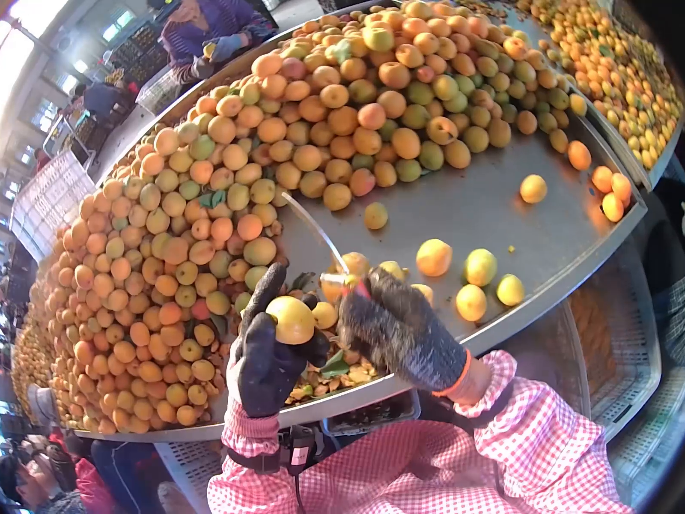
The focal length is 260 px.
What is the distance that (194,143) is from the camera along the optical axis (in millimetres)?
398

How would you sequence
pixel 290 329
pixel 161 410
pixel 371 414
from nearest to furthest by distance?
pixel 290 329
pixel 161 410
pixel 371 414

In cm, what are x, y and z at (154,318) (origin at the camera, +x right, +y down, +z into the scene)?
(-34.8, 11.3, 38.9)

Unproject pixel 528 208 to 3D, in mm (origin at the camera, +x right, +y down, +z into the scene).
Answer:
(324, -86, 366)

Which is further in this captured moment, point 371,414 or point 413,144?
point 371,414

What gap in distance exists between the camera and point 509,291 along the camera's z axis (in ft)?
1.01

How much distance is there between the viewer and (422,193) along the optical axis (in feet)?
1.40

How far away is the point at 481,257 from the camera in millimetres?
326

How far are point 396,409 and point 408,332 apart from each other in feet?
1.82

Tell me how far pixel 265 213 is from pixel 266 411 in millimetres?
335

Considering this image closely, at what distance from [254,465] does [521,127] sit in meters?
0.68

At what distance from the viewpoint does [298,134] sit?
0.44 m

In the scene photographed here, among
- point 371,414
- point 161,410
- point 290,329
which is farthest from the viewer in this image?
point 371,414

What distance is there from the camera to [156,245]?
1.325 ft

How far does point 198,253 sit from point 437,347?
41.2 centimetres

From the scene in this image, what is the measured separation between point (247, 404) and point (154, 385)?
352 millimetres

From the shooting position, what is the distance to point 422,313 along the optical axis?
183 mm

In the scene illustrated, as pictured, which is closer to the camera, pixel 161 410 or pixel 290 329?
pixel 290 329

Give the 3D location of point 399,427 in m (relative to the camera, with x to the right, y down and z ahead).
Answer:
(0.106, 0.294, 0.382)

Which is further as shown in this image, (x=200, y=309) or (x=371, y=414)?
(x=371, y=414)

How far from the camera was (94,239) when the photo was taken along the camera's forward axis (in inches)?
13.28

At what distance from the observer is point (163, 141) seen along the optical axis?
0.35m

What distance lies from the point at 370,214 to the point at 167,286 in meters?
0.38
